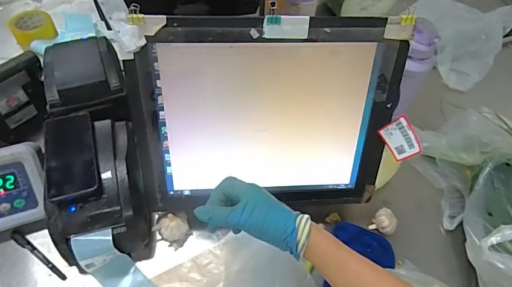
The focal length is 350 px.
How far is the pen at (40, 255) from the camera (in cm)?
63.1
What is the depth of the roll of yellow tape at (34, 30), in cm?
97.8
